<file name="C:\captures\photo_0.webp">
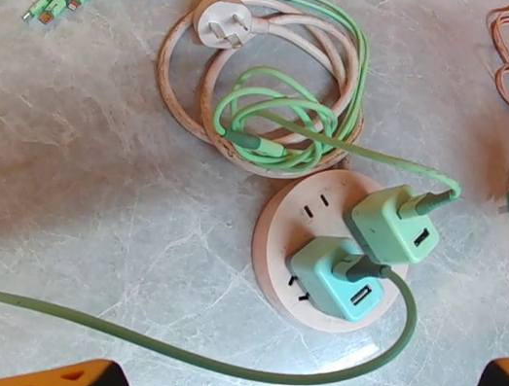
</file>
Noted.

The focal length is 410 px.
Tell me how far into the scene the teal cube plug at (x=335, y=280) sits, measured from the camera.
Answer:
21.9cm
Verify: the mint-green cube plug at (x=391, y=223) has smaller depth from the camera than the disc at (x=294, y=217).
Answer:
yes
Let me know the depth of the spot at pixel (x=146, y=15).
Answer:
25.4cm
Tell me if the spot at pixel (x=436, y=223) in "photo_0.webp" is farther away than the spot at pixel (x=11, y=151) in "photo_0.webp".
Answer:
yes
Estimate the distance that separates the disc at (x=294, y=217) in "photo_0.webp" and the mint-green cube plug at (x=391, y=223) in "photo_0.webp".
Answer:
6.8cm
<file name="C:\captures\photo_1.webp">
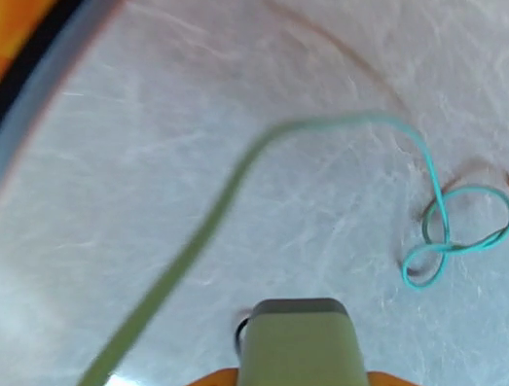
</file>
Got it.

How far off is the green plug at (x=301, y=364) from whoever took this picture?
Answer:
7.3cm
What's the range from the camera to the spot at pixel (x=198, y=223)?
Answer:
23.4cm
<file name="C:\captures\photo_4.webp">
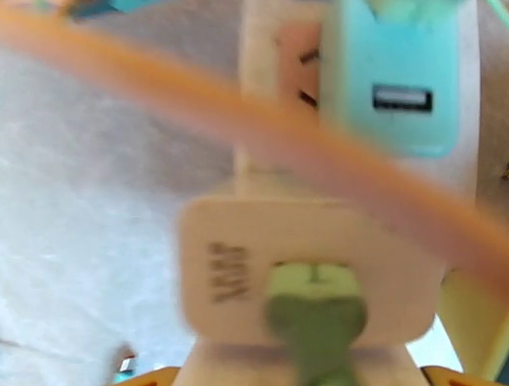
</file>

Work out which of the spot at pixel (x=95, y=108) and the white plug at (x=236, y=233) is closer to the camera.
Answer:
the white plug at (x=236, y=233)
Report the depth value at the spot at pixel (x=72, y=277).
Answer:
16.2cm
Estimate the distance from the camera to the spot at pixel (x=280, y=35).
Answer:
11.3cm
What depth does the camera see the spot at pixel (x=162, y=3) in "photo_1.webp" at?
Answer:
23.7cm
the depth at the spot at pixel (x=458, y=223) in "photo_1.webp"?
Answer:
24.8cm
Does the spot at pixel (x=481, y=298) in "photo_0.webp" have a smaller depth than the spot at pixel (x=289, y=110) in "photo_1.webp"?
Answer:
no
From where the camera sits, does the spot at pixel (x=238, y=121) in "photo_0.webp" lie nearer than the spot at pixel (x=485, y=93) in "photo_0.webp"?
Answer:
yes
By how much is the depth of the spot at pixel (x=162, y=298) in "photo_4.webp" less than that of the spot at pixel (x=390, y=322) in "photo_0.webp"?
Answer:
11.9cm
